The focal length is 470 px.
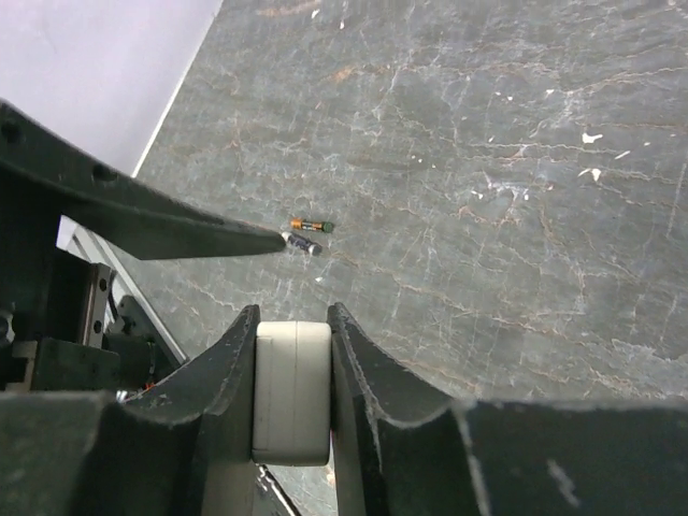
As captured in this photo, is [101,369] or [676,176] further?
[676,176]

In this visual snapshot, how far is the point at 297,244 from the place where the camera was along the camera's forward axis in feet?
1.407

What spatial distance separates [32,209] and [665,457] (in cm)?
18.7

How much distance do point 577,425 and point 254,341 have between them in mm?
87

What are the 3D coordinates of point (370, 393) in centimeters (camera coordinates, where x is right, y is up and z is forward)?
(0.4, -2.3, 7.9)

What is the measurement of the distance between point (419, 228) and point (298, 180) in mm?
142

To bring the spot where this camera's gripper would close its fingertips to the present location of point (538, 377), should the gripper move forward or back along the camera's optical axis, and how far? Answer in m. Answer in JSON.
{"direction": "forward", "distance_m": 0.153}

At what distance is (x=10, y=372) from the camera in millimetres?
154

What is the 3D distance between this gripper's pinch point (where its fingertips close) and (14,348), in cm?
10.5

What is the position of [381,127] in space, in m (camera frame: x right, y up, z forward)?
(0.031, 0.114, 0.410)

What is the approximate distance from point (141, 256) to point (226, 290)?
26.9cm

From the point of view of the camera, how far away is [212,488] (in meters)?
0.062

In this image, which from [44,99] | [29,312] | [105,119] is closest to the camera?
[29,312]

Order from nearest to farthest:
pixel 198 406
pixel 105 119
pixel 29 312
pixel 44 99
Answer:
pixel 198 406, pixel 29 312, pixel 44 99, pixel 105 119

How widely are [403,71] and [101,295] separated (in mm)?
316

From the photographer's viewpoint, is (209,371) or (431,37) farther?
(431,37)

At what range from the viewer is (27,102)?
0.563 m

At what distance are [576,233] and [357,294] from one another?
0.539 ft

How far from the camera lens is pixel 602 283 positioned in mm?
294

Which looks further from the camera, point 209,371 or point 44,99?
point 44,99

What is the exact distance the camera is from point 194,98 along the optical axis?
1.925ft

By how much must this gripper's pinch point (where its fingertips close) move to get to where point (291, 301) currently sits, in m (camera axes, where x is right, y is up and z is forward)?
(-0.033, -0.023, 0.275)

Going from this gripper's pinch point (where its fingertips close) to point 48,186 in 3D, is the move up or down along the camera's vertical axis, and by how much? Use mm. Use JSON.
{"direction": "up", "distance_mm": 41}

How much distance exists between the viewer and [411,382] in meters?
0.087

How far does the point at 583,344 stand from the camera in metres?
0.293

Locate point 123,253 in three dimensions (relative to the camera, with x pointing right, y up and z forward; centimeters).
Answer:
(-30.1, 0.7, 60.6)

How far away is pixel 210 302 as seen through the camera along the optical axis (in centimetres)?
48.7
